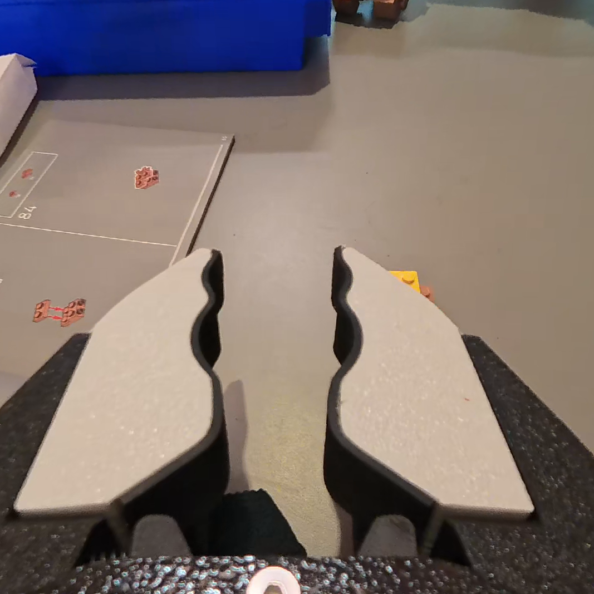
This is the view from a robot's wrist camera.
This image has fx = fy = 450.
what is distance of the point at (139,112) to the camera
A) 2.4 inches
B) 11.6 inches
C) 5.3 inches
Answer: B
Along the optical axis, what's the offset from the point at (285,384) to the point at (452,0)?
A) 7.7 inches
B) 25.1 inches
C) 13.9 inches
D) 45.3 inches
Answer: A
How far does the camera sit from the point at (314,84)?
A) 5.8 inches
B) 12.3 inches
Answer: B
